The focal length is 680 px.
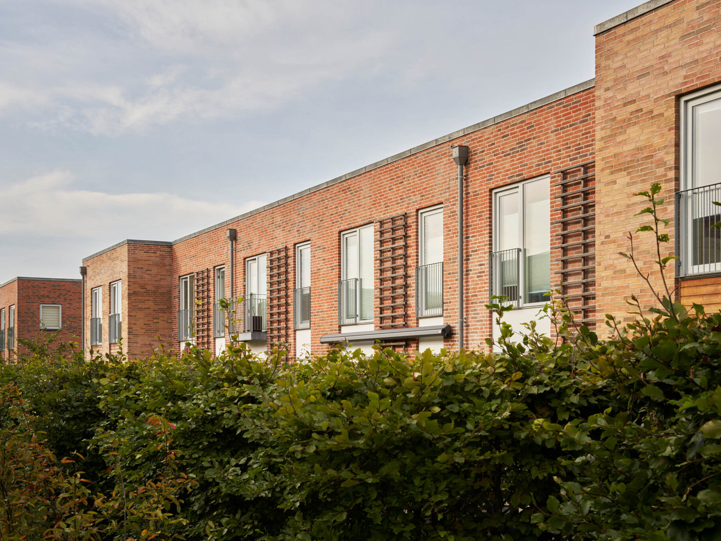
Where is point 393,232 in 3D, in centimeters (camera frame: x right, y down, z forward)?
(78, -90, 1614)

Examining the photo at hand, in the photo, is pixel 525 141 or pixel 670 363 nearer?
pixel 670 363

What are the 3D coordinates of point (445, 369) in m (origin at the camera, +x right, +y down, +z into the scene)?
(0.45, 0.53, 3.62)

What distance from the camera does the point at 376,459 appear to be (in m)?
3.44

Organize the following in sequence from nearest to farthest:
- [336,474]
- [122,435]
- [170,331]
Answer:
1. [336,474]
2. [122,435]
3. [170,331]

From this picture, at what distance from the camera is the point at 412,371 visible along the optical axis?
3665 millimetres

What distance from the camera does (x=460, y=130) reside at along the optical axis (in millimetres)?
14210

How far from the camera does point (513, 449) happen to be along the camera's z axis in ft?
11.5

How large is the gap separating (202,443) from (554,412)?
8.18ft

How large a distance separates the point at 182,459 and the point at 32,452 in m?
1.09

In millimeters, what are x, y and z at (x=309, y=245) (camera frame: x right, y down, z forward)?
(-1464, -723, 19709)

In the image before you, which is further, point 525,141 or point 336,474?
point 525,141

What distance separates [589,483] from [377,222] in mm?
14266

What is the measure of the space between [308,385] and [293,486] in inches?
21.7

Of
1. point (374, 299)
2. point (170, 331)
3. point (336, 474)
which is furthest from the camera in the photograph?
point (170, 331)

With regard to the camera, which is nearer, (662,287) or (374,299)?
(662,287)

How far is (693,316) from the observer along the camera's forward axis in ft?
8.84

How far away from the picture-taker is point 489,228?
44.4ft

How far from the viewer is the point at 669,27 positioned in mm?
9428

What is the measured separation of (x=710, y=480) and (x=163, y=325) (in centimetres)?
2837

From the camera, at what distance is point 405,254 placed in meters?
15.8

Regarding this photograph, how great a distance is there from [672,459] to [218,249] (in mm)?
23135

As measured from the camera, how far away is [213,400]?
4758mm
